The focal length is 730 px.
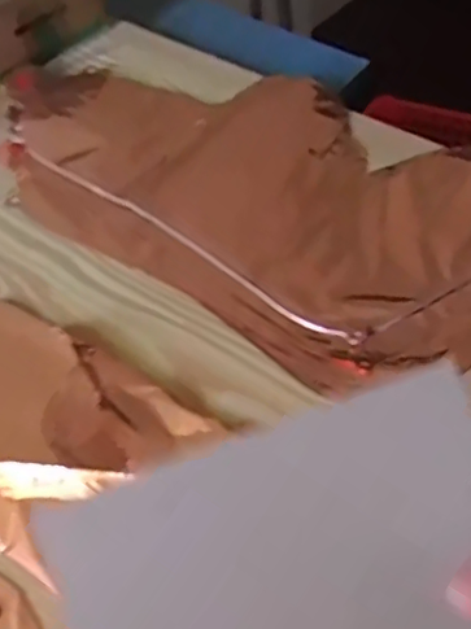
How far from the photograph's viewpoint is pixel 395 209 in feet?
1.788

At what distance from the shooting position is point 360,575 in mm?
295

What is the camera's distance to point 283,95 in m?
0.631

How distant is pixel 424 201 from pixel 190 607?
1.213 feet

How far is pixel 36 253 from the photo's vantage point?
1.812ft

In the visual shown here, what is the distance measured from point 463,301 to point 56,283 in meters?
0.284

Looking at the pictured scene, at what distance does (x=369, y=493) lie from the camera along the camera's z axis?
11.83 inches

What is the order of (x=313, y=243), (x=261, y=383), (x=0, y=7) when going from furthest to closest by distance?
(x=0, y=7), (x=313, y=243), (x=261, y=383)

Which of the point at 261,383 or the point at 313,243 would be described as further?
the point at 313,243

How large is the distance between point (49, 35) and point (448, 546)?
22.84 inches

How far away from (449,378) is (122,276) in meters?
0.298

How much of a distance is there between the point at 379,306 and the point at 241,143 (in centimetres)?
19.1

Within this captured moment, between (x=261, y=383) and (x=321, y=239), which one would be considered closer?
(x=261, y=383)

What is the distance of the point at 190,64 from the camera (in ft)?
2.232

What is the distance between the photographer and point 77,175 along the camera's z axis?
1.953 feet

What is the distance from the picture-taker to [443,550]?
28.8cm

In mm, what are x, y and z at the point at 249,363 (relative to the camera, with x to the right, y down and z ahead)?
(10, 33, 466)

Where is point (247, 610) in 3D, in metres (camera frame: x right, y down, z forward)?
(0.005, 0.125, 0.294)

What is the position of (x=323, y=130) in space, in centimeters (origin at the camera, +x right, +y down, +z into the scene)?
(7.3, -14.6, 60.8)

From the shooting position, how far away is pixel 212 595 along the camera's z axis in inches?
11.64

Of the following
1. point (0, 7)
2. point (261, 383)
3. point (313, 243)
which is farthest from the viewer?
point (0, 7)

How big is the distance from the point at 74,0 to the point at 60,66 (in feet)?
0.185
